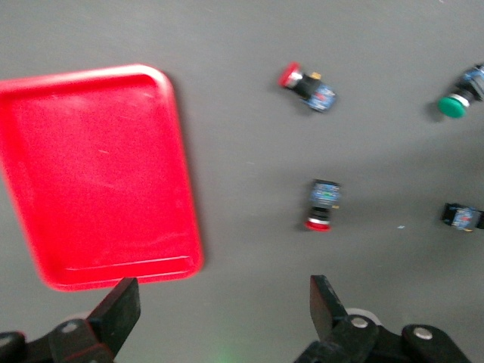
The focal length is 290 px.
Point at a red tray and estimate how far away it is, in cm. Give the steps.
Pixel: (94, 174)
Endpoints: (9, 189), (187, 168)
Apparent span = √((187 − 9)² + (189 − 168)²) = 179 px
Physical span ≈ 26.9 cm
Distance = focal length × physical span / apparent span = 290 × 26.9 / 179 = 43.6 cm
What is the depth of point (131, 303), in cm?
14.2
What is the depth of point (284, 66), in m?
0.422
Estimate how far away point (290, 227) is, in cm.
48.9
